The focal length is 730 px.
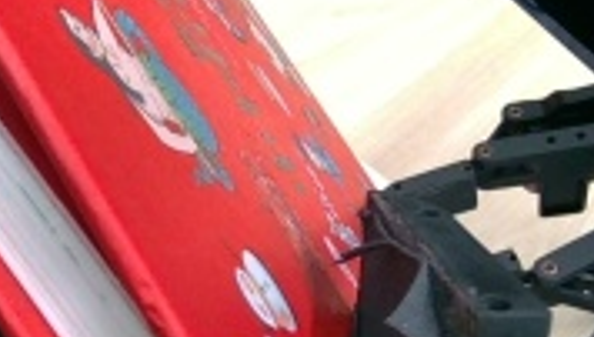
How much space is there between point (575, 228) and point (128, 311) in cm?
46.5

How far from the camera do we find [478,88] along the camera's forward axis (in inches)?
20.73

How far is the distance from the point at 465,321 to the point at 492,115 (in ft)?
1.48

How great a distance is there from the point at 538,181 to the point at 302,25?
238 millimetres

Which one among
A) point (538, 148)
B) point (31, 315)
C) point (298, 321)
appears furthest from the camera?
point (538, 148)

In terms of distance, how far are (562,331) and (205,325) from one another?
42.1 centimetres

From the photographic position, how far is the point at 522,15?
22.87 inches

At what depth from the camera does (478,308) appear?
8.3 centimetres

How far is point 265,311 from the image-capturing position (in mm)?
90

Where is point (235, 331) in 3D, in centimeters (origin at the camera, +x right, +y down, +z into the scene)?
(-0.7, 1.8, 7.8)

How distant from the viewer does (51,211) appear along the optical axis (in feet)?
0.23

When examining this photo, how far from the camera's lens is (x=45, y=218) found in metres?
0.07

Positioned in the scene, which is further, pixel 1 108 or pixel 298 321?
pixel 298 321

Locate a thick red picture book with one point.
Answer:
[175,118]

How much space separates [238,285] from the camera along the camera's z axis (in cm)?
8.7

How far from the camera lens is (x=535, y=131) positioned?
0.30m

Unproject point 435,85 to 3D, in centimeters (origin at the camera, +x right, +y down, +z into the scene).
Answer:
(9.0, -5.5, 51.4)
